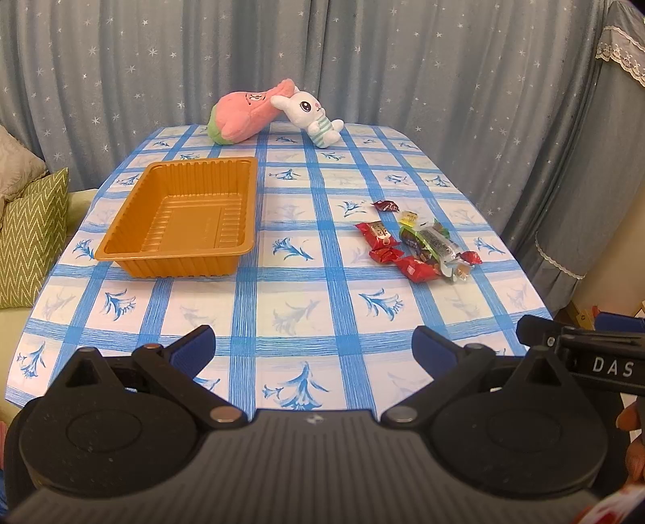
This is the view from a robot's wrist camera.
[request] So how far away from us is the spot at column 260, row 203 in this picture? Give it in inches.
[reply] About 21 inches
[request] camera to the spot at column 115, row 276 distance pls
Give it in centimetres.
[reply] About 37 centimetres
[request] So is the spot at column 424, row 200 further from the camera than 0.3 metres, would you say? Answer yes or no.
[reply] Yes
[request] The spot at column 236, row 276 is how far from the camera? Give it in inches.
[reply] About 16 inches
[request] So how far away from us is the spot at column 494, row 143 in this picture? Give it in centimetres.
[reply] About 106 centimetres
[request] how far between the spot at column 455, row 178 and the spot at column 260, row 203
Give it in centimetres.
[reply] About 105 centimetres
